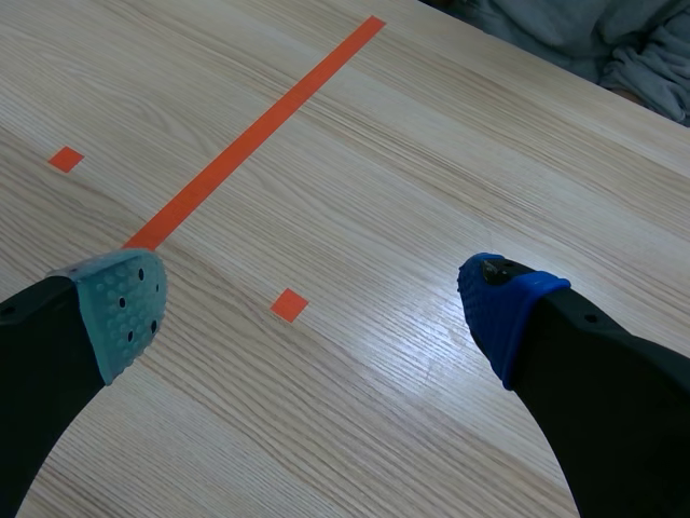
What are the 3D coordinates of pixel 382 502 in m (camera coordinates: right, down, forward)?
(0.018, 0.148, 0.253)

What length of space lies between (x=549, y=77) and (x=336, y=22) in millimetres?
241

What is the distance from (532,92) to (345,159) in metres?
0.229

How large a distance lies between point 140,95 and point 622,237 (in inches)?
17.69

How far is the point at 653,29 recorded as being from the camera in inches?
18.55

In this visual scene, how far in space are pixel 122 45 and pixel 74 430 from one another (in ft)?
1.144

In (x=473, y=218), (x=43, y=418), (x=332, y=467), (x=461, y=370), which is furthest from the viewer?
(x=473, y=218)

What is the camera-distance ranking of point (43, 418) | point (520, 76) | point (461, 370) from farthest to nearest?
point (520, 76) > point (461, 370) > point (43, 418)

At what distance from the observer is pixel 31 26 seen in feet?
1.310

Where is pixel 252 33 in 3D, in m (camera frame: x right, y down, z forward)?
(-0.102, -0.231, 0.433)

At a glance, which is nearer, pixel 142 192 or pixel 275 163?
pixel 142 192

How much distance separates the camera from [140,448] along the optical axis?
0.820 feet

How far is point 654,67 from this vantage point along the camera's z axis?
475 millimetres

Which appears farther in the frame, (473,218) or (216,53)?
(216,53)

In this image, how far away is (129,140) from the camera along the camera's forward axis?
0.352m

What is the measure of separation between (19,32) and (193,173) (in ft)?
0.780

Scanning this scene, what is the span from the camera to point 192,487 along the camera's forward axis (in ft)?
0.802

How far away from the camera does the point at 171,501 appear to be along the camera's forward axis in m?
0.240

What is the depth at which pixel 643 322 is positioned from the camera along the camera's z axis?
0.333m

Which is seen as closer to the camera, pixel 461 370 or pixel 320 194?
pixel 461 370

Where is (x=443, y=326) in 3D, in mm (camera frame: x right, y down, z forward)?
(68, 51, 310)

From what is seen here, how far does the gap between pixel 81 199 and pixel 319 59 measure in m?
0.258

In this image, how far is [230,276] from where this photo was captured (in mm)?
308
